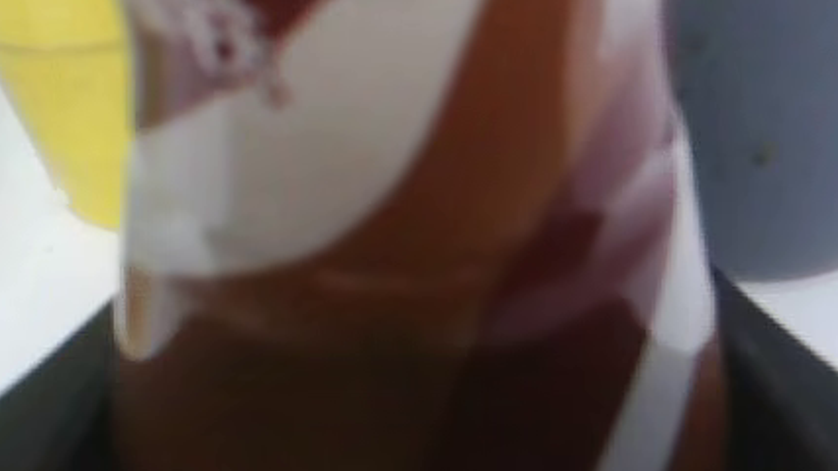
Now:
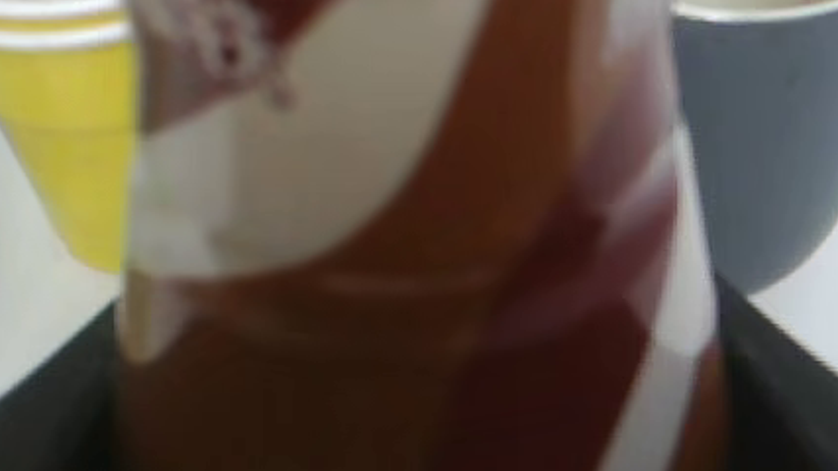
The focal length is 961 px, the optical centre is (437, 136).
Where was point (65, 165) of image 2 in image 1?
[50, 94]
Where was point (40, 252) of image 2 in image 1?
[36, 205]
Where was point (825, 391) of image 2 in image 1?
on the gripper
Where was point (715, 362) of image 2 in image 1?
on the gripper
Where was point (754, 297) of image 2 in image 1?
out of view
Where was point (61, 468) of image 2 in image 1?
on the gripper
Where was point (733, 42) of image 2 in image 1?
out of view
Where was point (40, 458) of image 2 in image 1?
on the gripper
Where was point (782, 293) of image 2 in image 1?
out of view
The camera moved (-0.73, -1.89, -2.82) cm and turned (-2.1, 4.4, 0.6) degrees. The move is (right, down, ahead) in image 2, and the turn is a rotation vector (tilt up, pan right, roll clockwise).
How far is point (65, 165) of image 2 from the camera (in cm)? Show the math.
Match in image 1: (50, 94)
Lens distortion: small
Corrected for the turn = (50, 94) rotated by (2.1, -4.4, -0.6) degrees = (-40, 61)
Shift in x = -40 - 65 = -105 px
Pixels from centre = -40 - 437 = -477 px
Depth = (focal length * move right - pixels from centre * move ahead) / shift = (961 * (-0.73) - (-477) * (-2.82)) / (-105) = (-701.53 - 1345.14) / (-105) = -2046.67 / (-105) = 19.5 cm
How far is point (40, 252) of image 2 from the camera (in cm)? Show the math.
Match in image 1: (36, 205)
Lens distortion: small
Corrected for the turn = (36, 205) rotated by (2.1, -4.4, -0.6) degrees = (-52, 176)
Shift in x = -52 - 40 = -92 px
Pixels from centre = -52 - 437 = -489 px
Depth = (focal length * move right - pixels from centre * move ahead) / shift = (961 * (-0.73) - (-489) * (-2.82)) / (-92) = (-701.53 - 1378.98) / (-92) = -2080.51 / (-92) = 22.6 cm
